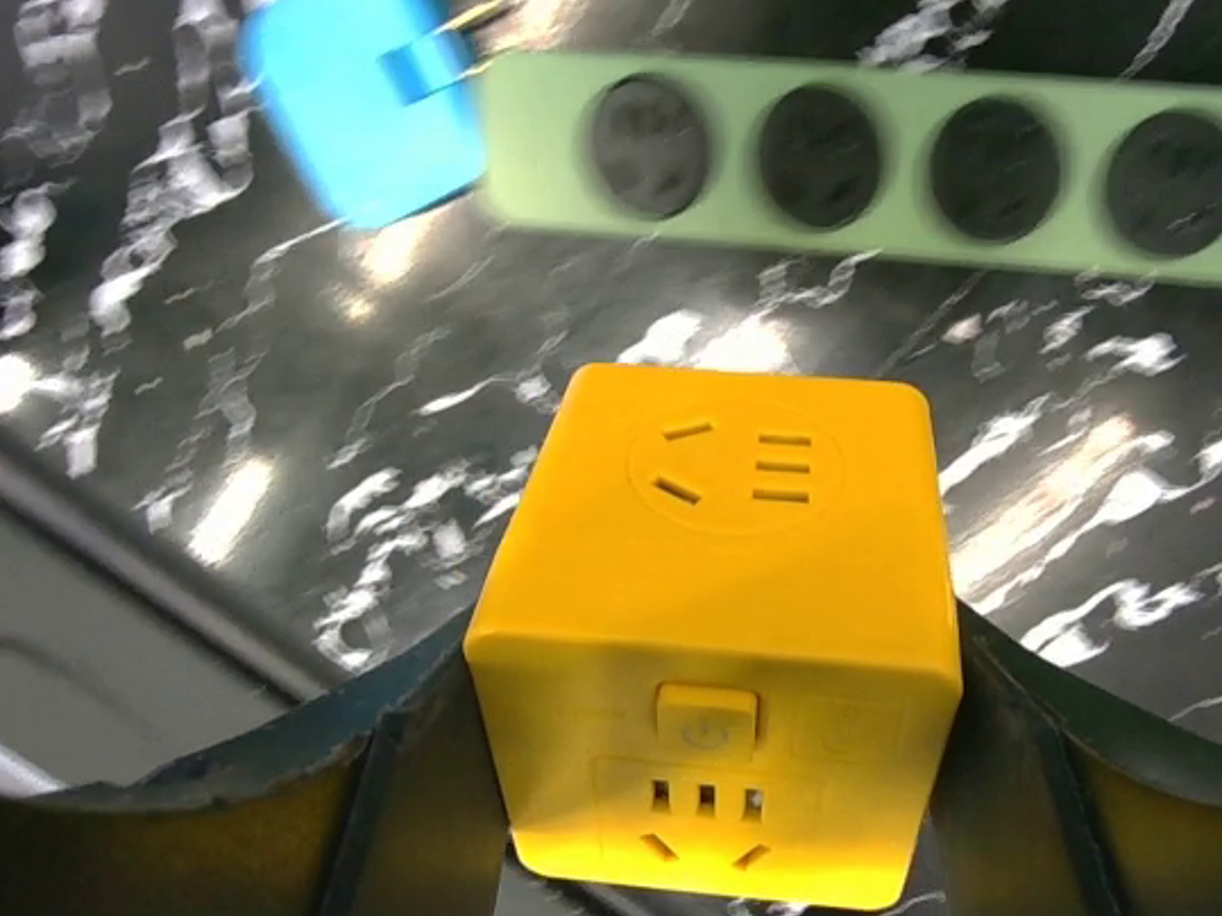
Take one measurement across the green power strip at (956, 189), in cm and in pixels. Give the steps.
Real span ≈ 4.6 cm
Opposite edges: (952, 260), (963, 73)
Apparent span = sqrt((963 - 952)^2 + (260 - 73)^2) = 187 px
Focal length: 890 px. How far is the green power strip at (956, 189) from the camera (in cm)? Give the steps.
Distance = focal length * real span / apparent span = 890 * 4.6 / 187 = 21.9 cm
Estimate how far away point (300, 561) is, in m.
0.340
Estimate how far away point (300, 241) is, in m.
0.287
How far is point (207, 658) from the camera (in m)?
0.366
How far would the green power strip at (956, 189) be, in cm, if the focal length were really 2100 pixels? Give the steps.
Distance = focal length * real span / apparent span = 2100 * 4.6 / 187 = 51.7 cm
